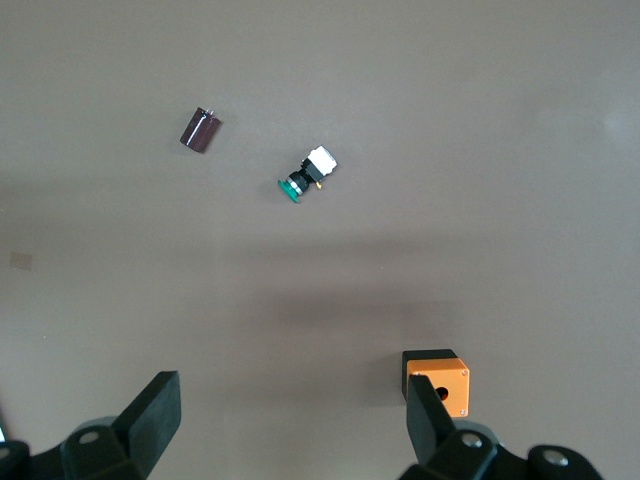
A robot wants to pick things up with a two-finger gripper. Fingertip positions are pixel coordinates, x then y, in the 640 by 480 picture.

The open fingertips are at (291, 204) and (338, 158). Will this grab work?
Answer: Yes

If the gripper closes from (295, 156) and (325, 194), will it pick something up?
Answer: Yes

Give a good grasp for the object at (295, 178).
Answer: [[294, 158], [324, 193]]

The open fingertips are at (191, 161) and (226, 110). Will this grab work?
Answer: Yes

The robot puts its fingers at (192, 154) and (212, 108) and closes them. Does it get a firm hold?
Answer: Yes

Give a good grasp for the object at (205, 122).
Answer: [[184, 121], [218, 142]]

